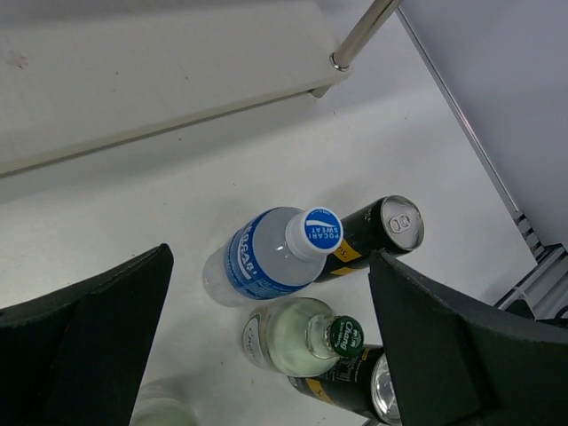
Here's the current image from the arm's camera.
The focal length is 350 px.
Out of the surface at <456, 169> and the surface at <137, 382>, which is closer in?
The surface at <137, 382>, it seems.
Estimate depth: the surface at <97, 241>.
Estimated at 342 mm.
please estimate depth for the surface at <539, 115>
Somewhere near 603 mm.
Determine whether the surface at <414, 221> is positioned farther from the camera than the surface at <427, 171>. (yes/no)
no
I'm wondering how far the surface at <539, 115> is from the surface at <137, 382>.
735 mm
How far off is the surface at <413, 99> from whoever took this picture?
Depth: 610 mm.
